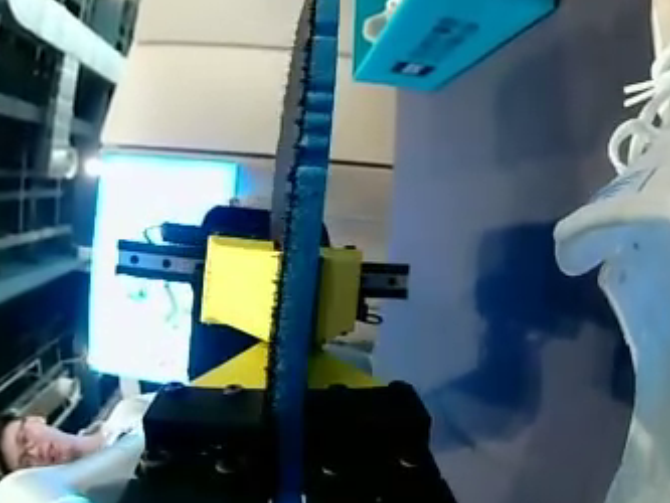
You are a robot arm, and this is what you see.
What's the camera's distance to the spot at x=598, y=182, in cm? Reply in plain English. Answer: The spot at x=598, y=182 is at a depth of 29.3 cm.
Which one is closer to the lens, the spot at x=542, y=294 or the spot at x=15, y=280, in this image? Reply in plain English. Answer: Between the spot at x=542, y=294 and the spot at x=15, y=280, the one closer to the camera is the spot at x=542, y=294.
distance from camera to the spot at x=190, y=174, in cm? Reply in plain English. Answer: From where the picture was taken, the spot at x=190, y=174 is about 176.0 cm away.
Check whether the spot at x=594, y=63 lies at a greater depth than the spot at x=248, y=280. (Y/N) Answer: Y
960 cm: is the spot at x=41, y=192 farther than that from the camera? (Y/N) Answer: N
Between the spot at x=594, y=63 and the spot at x=542, y=294, how far is it, in cm? Reply in plain English. Answer: The spot at x=594, y=63 lies at a distance from the spot at x=542, y=294 of about 21.3 cm.
